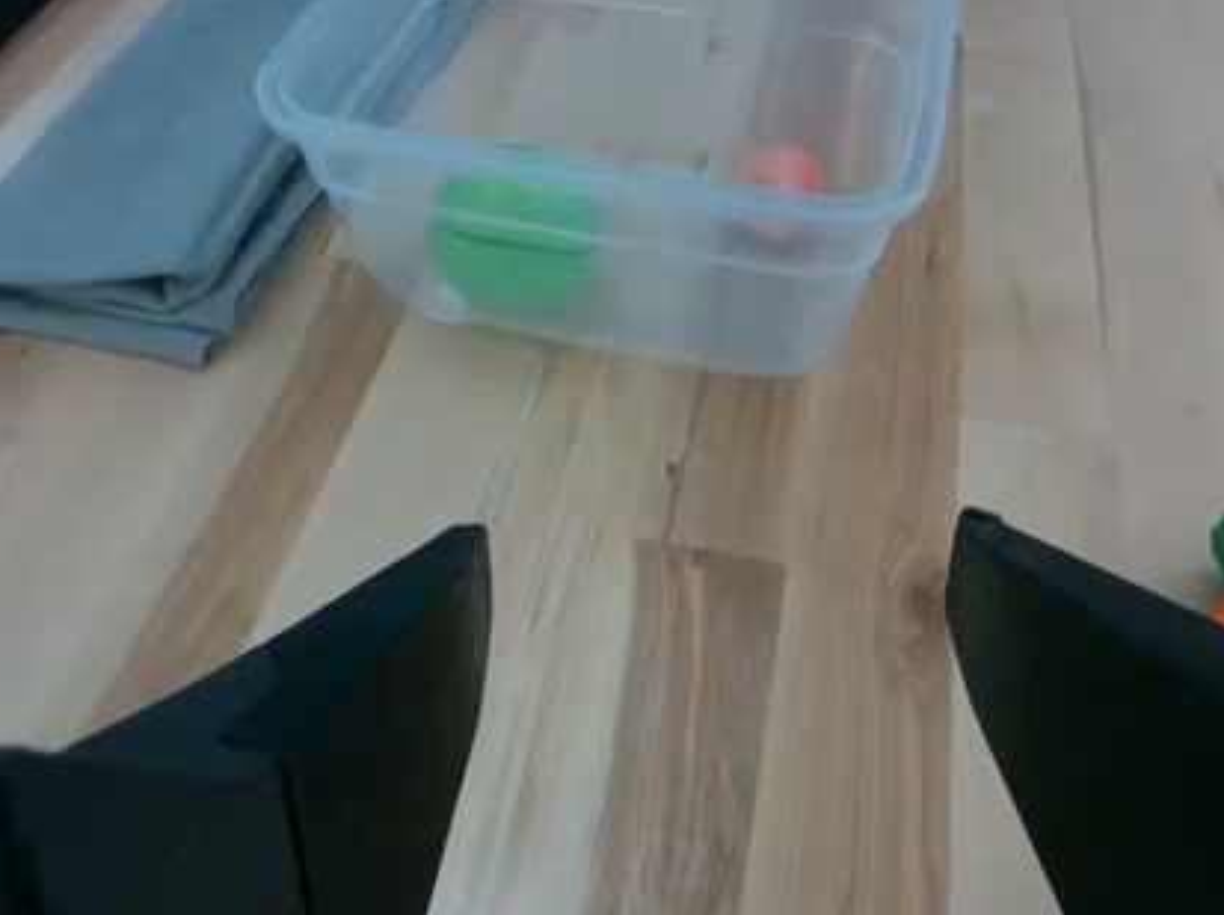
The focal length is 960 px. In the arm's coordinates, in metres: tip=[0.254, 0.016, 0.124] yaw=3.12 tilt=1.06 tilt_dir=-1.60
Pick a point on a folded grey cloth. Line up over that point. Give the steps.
Folded grey cloth: pixel (155, 149)
Going straight down, the gripper lands at: (664, 880)
Gap right in the image ≈ -0.179 m
Gap up in the image ≈ 0.235 m
Image right, in the arm's axes = (cos(yaw), sin(yaw)) = (cos(3.12), sin(3.12)) = (-1.000, 0.022)
Image up, in the arm's axes = (-sin(yaw), cos(yaw)) = (-0.022, -1.000)
Move = gap right · image right + gap up · image up = -0.179 · (-1.000, 0.022) + 0.235 · (-0.022, -1.000) = (0.174, -0.239) m
Target = tip + move = (0.254, 0.016) + (0.174, -0.239) = (0.428, -0.223) m
Distance to move = √(0.174² + (-0.239)²) = 0.296 m
Lined up to begin with (within 0.02 m)? 0.296 ≥ 0.02, so no
